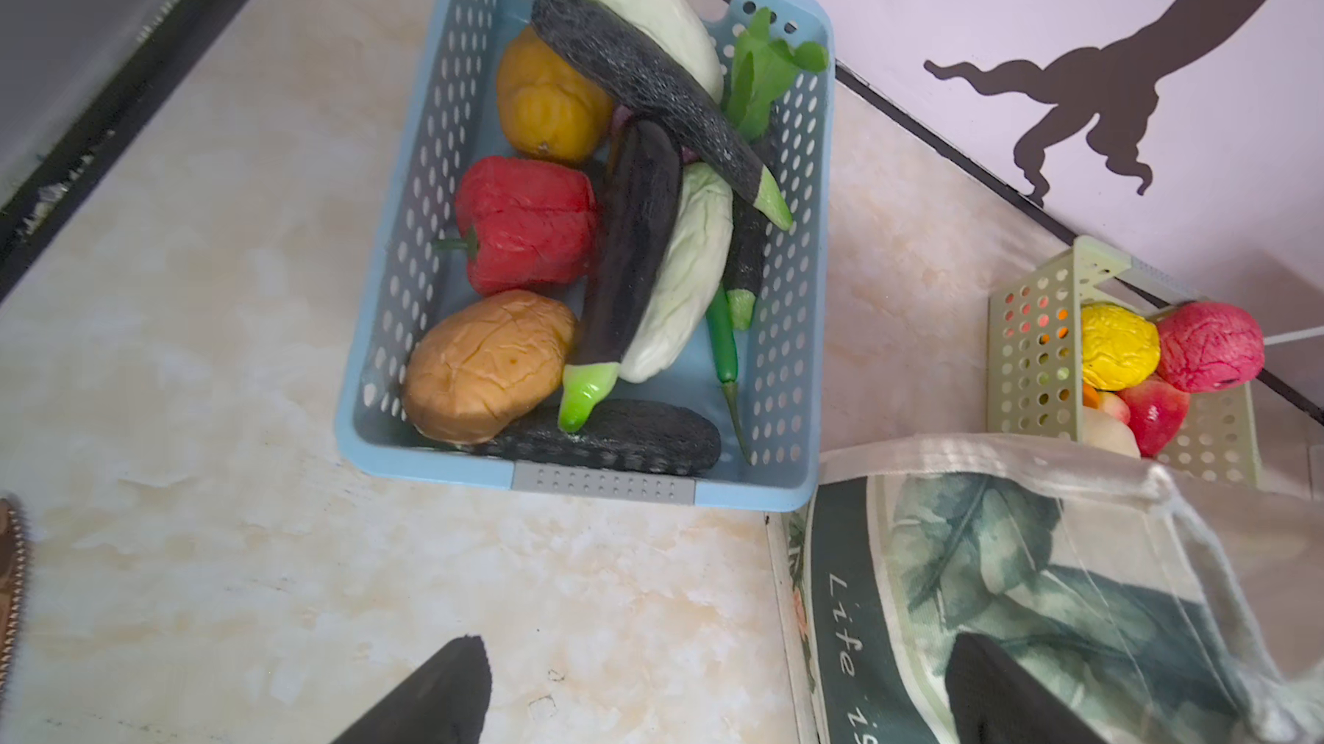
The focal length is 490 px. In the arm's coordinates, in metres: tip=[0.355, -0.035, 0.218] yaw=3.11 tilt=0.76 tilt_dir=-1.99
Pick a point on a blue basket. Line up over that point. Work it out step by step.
Blue basket: pixel (419, 289)
Spot straight below the gripper: (583, 561)
Error right in the picture ≈ -0.090 m
Error up in the picture ≈ 0.126 m
Picture right, in the arm's axes = (cos(yaw), sin(yaw)) = (cos(3.11), sin(3.11)) = (-1.000, 0.032)
Picture up, in the arm's axes = (-sin(yaw), cos(yaw)) = (-0.032, -1.000)
Move = error right · picture right + error up · picture up = -0.090 · (-1.000, 0.032) + 0.126 · (-0.032, -1.000) = (0.086, -0.129) m
Goal = tip + move = (0.355, -0.035) + (0.086, -0.129) = (0.441, -0.164) m
Distance to move = √(0.086² + (-0.129)²) = 0.155 m
Lined up to begin with (within 0.02 m)? 0.155 ≥ 0.02, so no
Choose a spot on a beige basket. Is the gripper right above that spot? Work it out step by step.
Beige basket: pixel (1037, 350)
Spot straight below the gripper: (583, 561)
Error right in the picture ≈ 0.322 m
Error up in the picture ≈ 0.135 m
Picture right, in the arm's axes = (cos(yaw), sin(yaw)) = (cos(3.11), sin(3.11)) = (-1.000, 0.032)
Picture up, in the arm's axes = (-sin(yaw), cos(yaw)) = (-0.032, -1.000)
Move = error right · picture right + error up · picture up = 0.322 · (-1.000, 0.032) + 0.135 · (-0.032, -1.000) = (-0.326, -0.125) m
Goal = tip + move = (0.355, -0.035) + (-0.326, -0.125) = (0.029, -0.160) m
Distance to move = √((-0.326)² + (-0.125)²) = 0.349 m
Lined up (within 0.02 m)? 0.349 ≥ 0.02, so no
